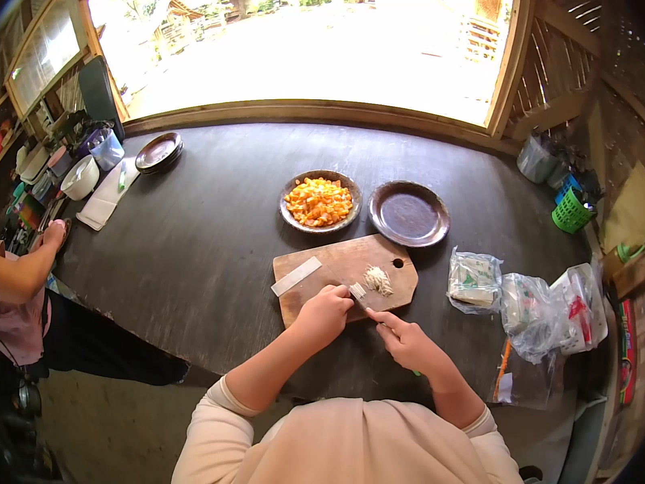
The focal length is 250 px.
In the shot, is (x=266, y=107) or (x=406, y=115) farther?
(x=266, y=107)

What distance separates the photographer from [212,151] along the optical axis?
0.738 meters

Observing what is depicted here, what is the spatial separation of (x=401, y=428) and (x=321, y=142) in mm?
726

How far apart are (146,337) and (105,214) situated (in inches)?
20.26

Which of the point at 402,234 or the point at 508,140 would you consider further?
the point at 508,140

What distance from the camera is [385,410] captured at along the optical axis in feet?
0.901

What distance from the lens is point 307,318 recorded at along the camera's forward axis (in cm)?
34.6

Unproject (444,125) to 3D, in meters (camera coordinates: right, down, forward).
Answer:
(0.420, -0.398, 0.716)

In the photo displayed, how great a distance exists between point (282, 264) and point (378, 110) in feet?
2.079

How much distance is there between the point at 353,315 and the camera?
0.430 meters

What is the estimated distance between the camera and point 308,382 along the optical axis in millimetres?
381

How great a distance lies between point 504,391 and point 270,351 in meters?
0.452

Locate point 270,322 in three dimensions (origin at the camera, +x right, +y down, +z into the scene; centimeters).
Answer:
(-9.7, 15.1, 44.2)

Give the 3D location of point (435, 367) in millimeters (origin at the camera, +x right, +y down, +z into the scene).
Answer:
(168, 187, 310)

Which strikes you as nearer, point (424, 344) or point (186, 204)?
point (424, 344)

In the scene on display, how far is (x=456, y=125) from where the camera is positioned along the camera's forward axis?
2.353ft

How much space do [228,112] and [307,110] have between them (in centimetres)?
32.6

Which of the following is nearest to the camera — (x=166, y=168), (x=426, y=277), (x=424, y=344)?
(x=424, y=344)

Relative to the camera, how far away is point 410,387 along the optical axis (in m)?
0.354

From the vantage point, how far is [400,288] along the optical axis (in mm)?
451

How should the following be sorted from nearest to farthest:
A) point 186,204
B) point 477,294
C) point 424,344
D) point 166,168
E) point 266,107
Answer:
point 424,344 < point 477,294 < point 186,204 < point 166,168 < point 266,107

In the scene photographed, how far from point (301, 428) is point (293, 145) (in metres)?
0.710

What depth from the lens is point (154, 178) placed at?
668mm
